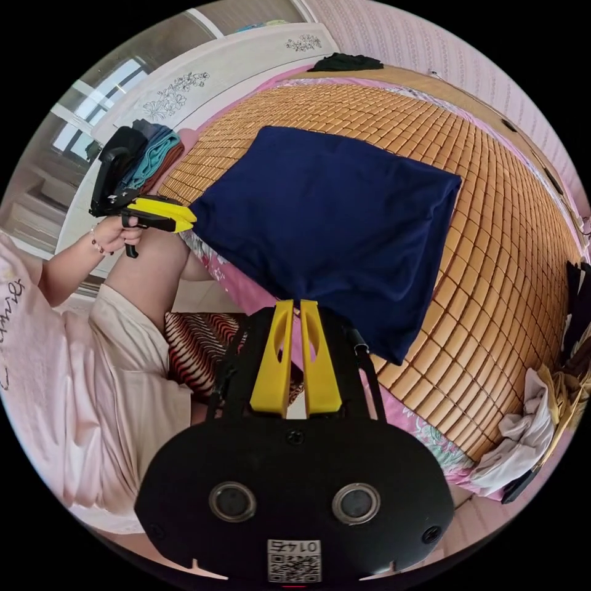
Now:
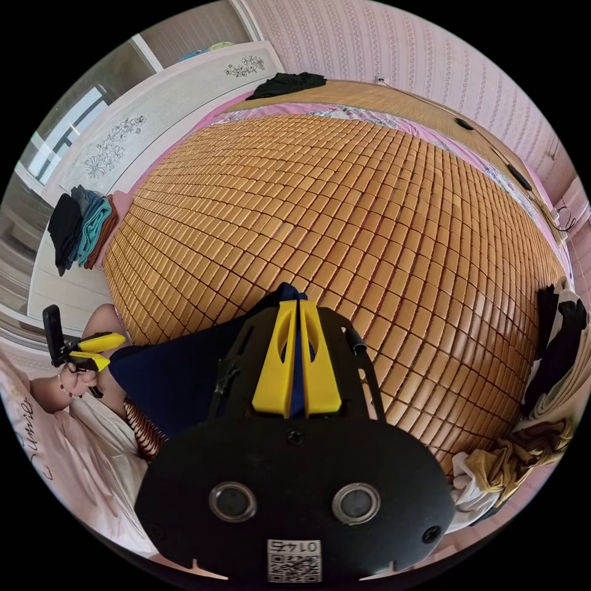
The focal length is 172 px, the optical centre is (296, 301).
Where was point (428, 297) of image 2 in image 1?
[497, 221]
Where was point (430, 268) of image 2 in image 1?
[495, 204]
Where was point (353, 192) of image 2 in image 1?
[434, 144]
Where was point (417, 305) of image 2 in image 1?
[492, 222]
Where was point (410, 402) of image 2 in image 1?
[500, 294]
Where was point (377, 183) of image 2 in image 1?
[450, 143]
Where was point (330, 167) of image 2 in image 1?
[412, 125]
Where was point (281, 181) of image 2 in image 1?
[374, 125]
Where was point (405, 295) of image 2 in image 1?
[483, 213]
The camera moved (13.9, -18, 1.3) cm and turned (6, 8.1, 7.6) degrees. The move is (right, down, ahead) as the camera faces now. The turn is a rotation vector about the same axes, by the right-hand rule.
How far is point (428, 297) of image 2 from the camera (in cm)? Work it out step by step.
Match in image 1: (497, 221)
Lens distortion: too large to triangulate
Estimated depth ~ 22.3 cm
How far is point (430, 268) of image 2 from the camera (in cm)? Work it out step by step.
Match in image 1: (495, 204)
Lens distortion: too large to triangulate
Estimated depth ~ 23.6 cm
